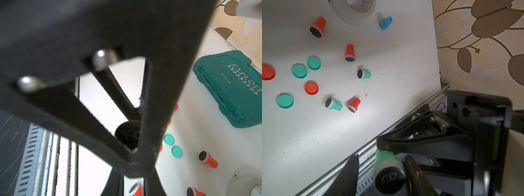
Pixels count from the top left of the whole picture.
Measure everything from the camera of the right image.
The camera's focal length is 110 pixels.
The scene depth at the blue stamp @ (x=385, y=22) is 315 millimeters.
The scene depth at the red cap @ (x=312, y=88) is 232 millimeters.
The scene depth at the green stamp @ (x=386, y=163) is 84 millimeters.
The scene depth at the green cap @ (x=299, y=71) is 214 millimeters.
The scene depth at pixel (x=344, y=115) is 288 millimeters.
The scene depth at pixel (x=308, y=191) is 247 millimeters.
